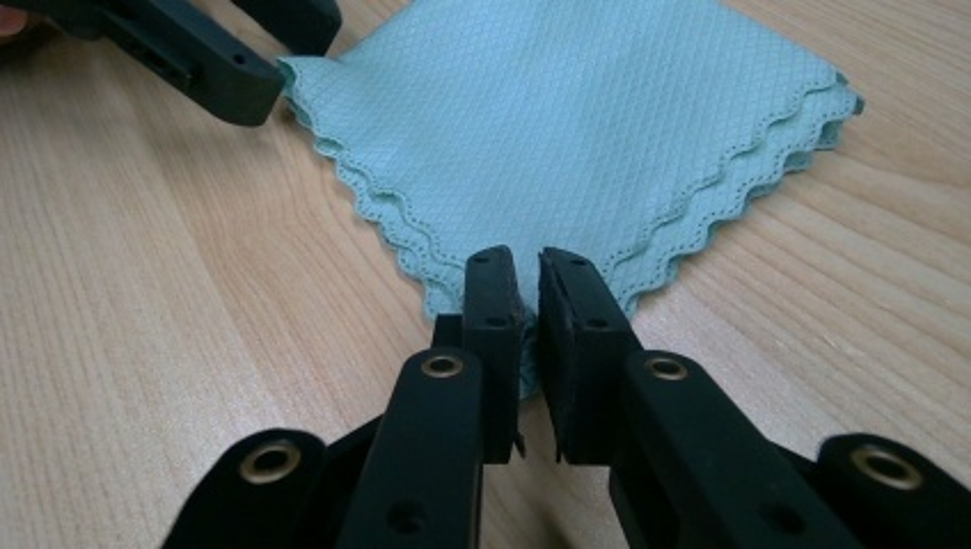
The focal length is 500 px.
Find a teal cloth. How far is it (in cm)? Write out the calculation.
Pixel: (578, 126)
Edge pixels: (334, 158), (810, 153)
Size in pixels = sqrt((810 - 334)^2 + (158 - 153)^2) = 476 px
Real size ≈ 13.0 cm
Depth = focal length * real size / size in pixels = 500 * 13.0 / 476 = 13.7 cm
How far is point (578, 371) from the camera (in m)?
0.07
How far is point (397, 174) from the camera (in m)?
0.14
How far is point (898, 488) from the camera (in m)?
0.05
